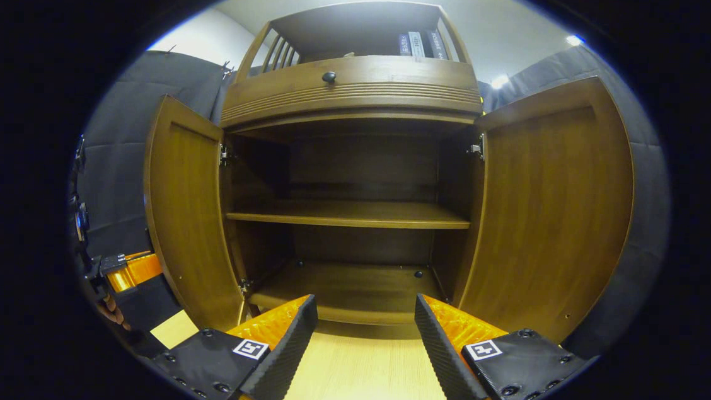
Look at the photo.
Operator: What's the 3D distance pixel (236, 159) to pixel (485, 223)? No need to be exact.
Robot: 0.55 m
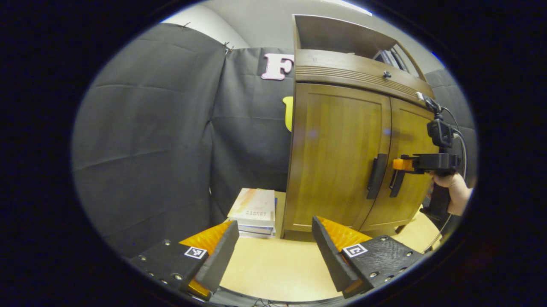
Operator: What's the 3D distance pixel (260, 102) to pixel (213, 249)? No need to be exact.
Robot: 0.93 m
